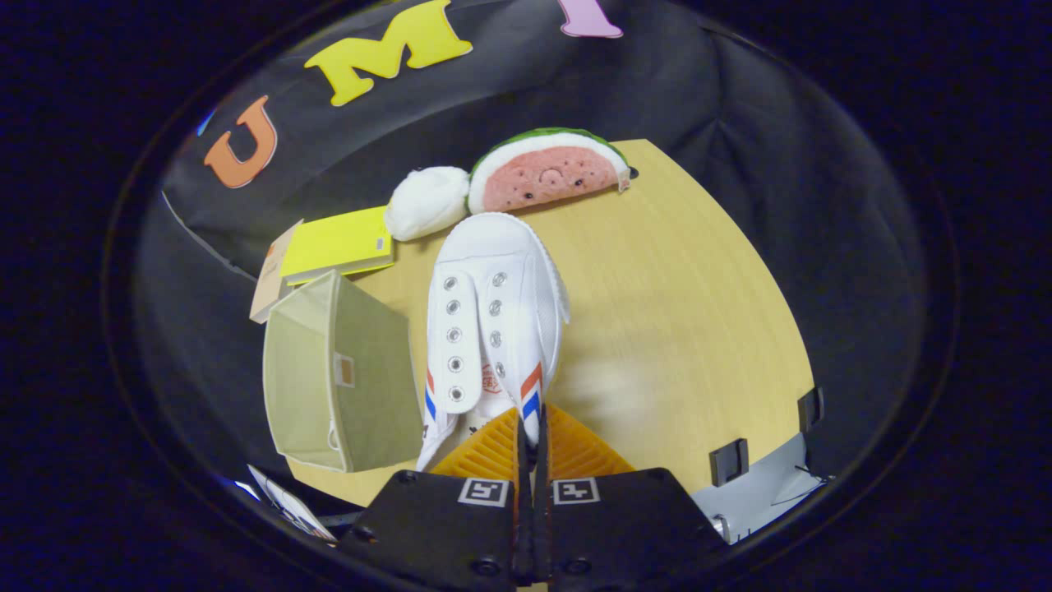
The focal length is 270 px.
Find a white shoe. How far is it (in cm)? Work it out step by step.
Position in the image: (498, 301)
Edges: (427, 339), (559, 348)
Size in pixels = √((559 - 427)² + (348 - 339)²) = 132 px
Actual size ≈ 6.6 cm
Distance = focal length · actual size / size in pixels = 270 · 6.6 / 132 = 13.5 cm
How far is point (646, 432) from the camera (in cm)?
19.1
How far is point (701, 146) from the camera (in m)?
0.445
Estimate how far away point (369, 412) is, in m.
0.174
